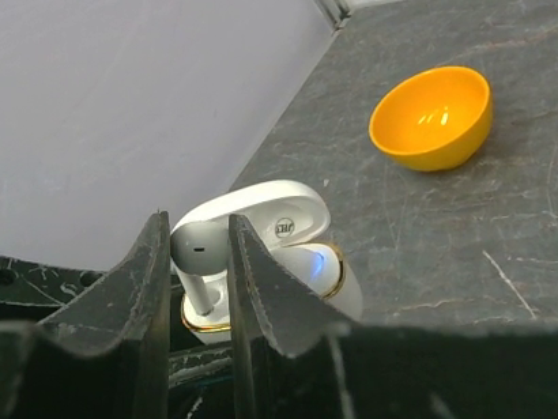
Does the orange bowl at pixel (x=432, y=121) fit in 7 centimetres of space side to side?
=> no
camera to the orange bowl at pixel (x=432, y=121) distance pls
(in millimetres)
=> 520 millimetres
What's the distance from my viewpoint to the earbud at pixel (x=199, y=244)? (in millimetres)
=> 149 millimetres
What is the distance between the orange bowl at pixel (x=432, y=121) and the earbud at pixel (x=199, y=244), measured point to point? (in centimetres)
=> 43.5 centimetres
